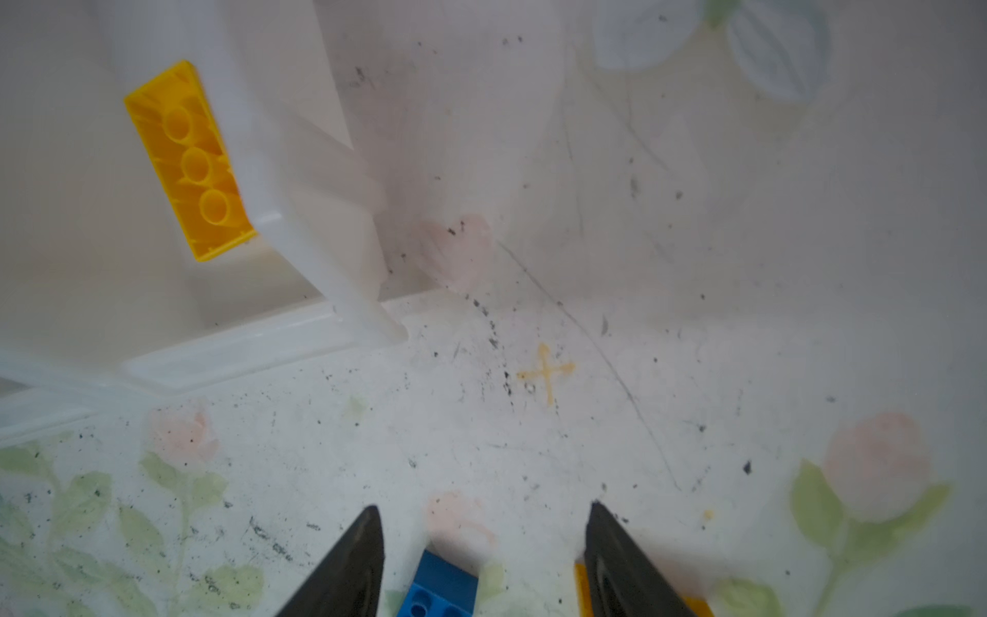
Ignoring sideways offset, the blue lego at pixel (443, 587) is ahead of the fingertips along the tool axis by 33 millimetres.
Measured from the fingertips, the small yellow sloped lego at pixel (166, 106) is 176 millimetres away.
